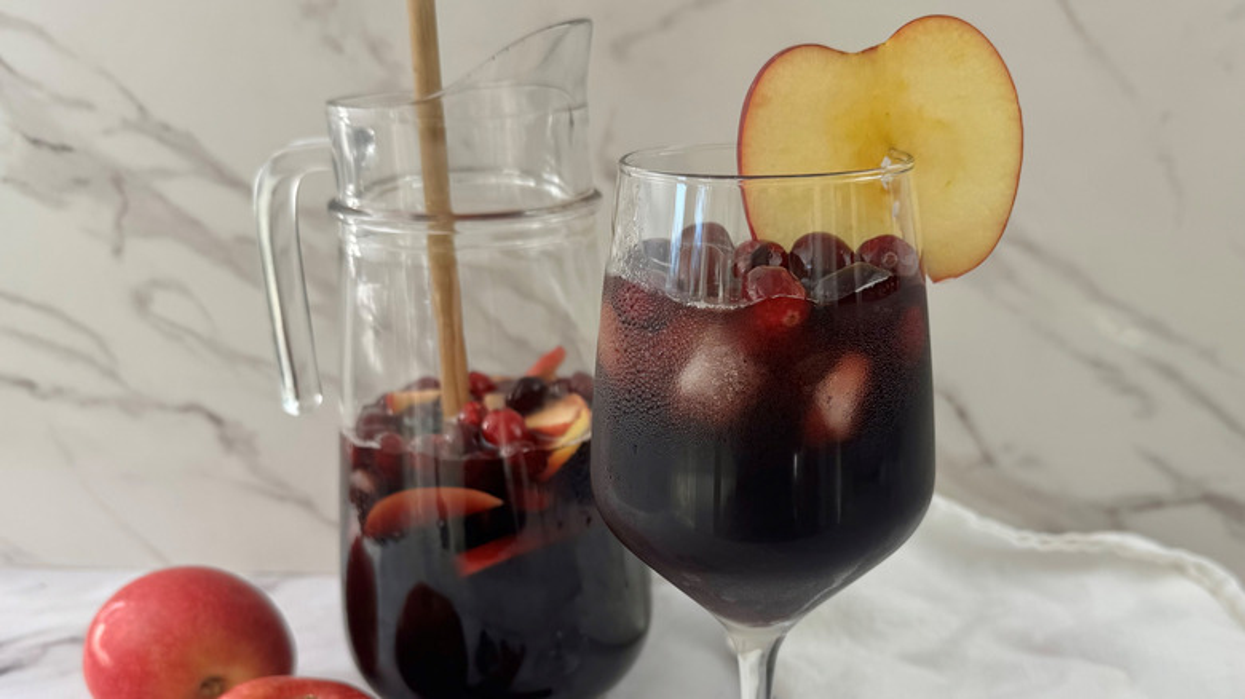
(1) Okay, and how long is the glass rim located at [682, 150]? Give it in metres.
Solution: 0.072 metres
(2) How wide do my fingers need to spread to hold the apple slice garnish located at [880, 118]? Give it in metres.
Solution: 0.070 metres
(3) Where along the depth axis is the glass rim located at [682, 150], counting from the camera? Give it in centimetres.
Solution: 44.5 centimetres
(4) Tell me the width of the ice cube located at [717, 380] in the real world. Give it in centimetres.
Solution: 2.1 centimetres
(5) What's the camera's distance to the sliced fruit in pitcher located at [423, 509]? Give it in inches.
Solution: 18.7 inches
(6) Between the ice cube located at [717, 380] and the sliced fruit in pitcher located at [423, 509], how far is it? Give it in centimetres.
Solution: 12.2 centimetres
